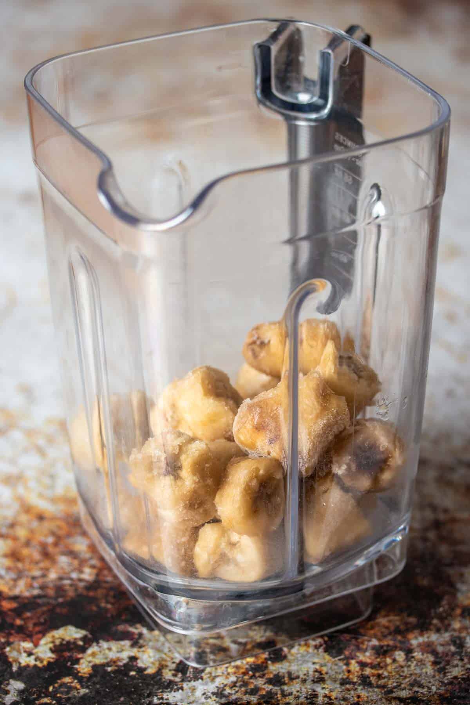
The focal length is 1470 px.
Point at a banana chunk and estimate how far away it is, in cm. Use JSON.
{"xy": [274, 421], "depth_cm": 51.0}
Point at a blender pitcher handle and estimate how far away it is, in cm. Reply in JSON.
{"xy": [313, 136], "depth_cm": 59.2}
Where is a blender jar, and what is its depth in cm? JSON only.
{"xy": [242, 316], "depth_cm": 51.1}
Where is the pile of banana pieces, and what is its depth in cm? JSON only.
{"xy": [249, 460], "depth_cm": 50.8}
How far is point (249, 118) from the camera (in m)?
0.61
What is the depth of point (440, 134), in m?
0.50
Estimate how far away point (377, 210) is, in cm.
50.7
